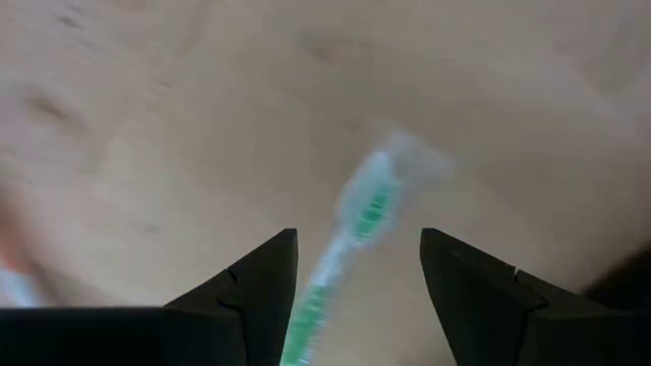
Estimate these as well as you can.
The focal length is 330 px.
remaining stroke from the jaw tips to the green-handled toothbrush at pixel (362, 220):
0.030 metres.
